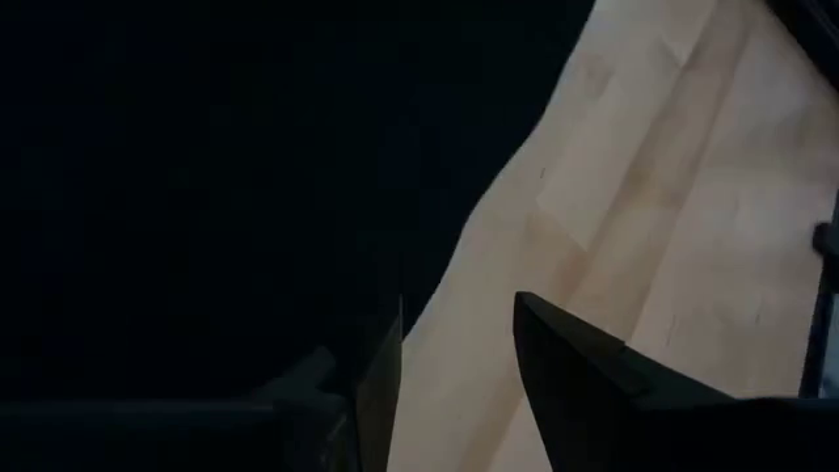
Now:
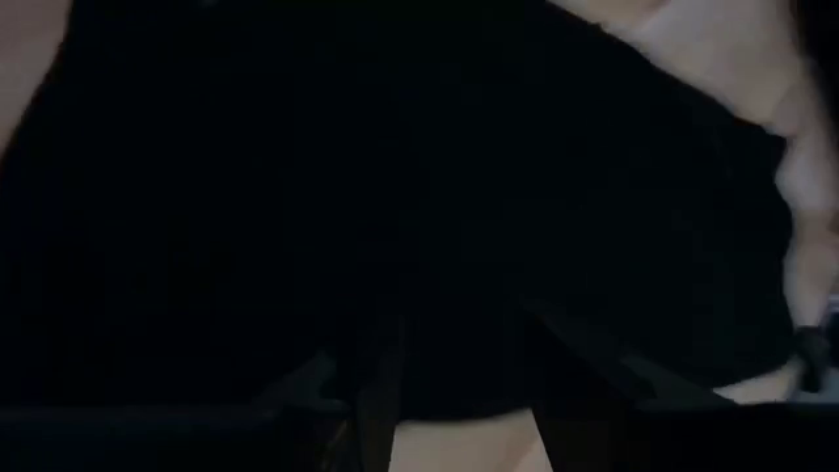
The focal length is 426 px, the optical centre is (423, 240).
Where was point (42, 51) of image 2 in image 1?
out of view
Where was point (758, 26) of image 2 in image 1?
out of view
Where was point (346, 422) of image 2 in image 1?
on the gripper
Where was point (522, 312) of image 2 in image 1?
on the gripper
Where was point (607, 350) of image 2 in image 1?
on the gripper
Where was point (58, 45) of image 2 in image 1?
out of view
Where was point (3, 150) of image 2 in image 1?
out of view
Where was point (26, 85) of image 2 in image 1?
out of view
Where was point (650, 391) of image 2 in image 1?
on the gripper
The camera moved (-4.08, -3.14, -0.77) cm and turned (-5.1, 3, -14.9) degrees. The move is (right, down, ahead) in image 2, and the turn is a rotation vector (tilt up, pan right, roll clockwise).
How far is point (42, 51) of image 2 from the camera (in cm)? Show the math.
Same point in image 1: out of view, so can't triangulate
Estimated depth: about 12.9 cm
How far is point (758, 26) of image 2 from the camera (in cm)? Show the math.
Same point in image 1: out of view, so can't triangulate
Estimated depth: about 34.1 cm
